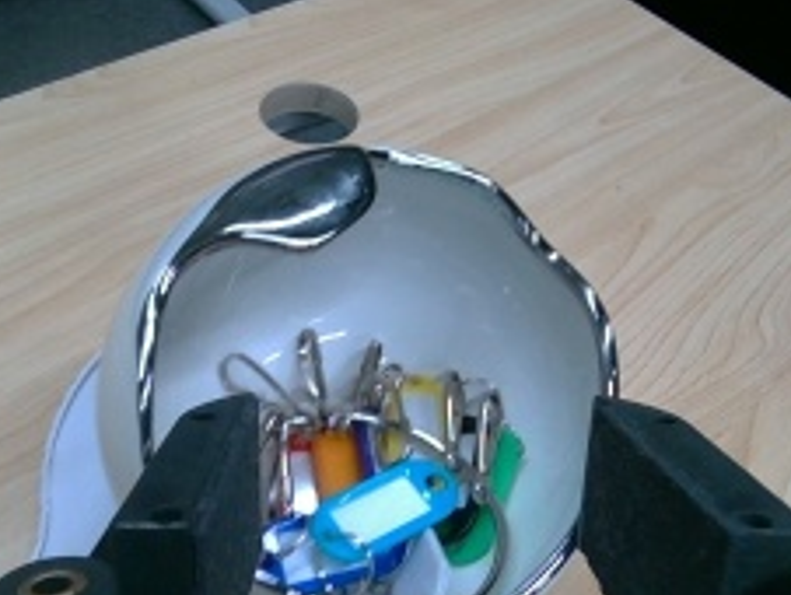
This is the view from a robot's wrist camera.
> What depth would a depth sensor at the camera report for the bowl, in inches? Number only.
9.3
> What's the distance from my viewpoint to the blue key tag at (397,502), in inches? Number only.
8.7
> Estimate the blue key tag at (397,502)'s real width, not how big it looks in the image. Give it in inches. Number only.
0.8
